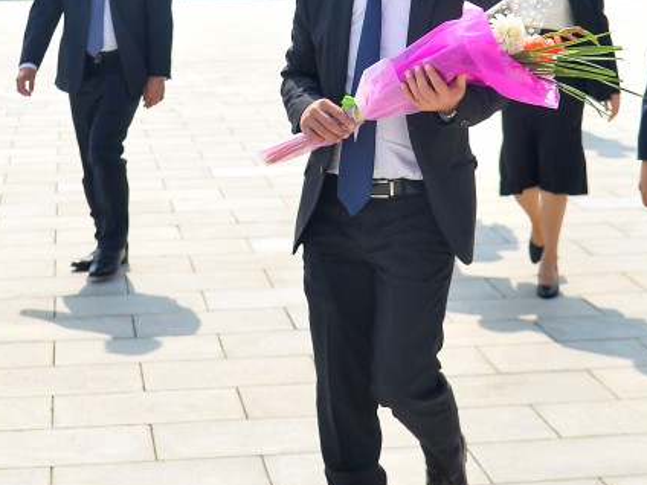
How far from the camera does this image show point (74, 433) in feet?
16.4

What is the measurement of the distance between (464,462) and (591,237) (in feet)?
14.2

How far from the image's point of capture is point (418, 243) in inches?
145

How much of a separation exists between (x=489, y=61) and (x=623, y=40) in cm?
1717

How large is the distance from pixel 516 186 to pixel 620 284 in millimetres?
642

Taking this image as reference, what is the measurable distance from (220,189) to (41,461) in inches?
192

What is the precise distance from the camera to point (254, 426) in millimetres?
5051

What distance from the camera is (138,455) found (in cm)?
478

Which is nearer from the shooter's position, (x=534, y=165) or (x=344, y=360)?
(x=344, y=360)

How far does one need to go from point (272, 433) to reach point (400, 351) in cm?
137

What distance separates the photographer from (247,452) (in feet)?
15.7

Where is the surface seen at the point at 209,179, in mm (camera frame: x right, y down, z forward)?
(-717, -400, 9919)

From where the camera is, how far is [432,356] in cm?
372

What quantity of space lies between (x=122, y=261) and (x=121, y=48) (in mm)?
1042

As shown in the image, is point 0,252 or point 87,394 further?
point 0,252

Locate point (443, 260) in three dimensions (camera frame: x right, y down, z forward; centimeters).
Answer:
(28, 4, 373)

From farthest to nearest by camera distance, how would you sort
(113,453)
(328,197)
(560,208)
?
(560,208), (113,453), (328,197)

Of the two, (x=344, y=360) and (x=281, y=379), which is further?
(x=281, y=379)

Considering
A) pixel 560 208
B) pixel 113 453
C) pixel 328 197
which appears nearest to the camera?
pixel 328 197

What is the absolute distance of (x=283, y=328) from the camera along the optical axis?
6.24m

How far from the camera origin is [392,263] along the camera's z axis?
3.69m

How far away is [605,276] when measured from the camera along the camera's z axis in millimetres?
7198

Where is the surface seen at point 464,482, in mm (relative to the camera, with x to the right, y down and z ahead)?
(351, 596, 3951)
